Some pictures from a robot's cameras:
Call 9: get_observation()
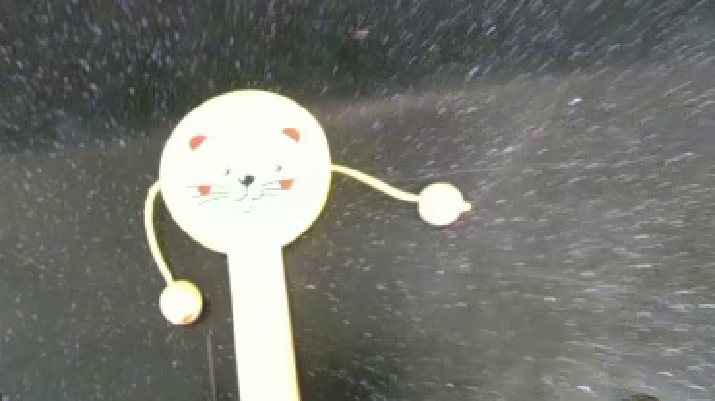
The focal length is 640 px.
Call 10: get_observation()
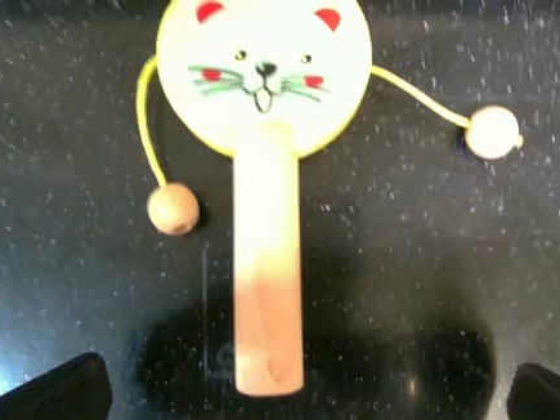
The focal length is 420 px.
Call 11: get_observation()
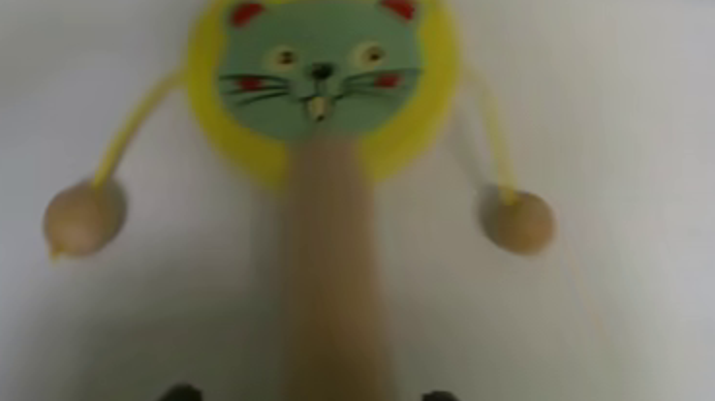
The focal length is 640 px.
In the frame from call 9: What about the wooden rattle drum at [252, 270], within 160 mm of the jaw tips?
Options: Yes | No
Yes
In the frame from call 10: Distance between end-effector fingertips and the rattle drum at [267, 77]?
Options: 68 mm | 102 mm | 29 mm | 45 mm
68 mm
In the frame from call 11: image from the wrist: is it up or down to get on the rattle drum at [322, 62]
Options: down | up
up
